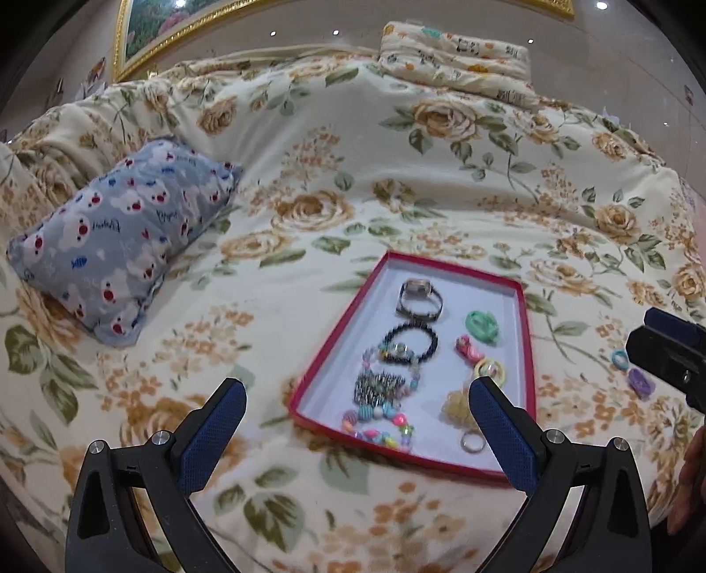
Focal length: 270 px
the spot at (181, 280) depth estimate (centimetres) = 45.3
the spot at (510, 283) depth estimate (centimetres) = 36.2
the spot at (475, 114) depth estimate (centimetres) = 51.0
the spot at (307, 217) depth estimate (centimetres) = 58.8
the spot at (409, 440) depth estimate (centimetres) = 21.0
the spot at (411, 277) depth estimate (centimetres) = 40.5
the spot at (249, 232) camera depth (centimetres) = 57.3
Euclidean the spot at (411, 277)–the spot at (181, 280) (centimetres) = 43.1
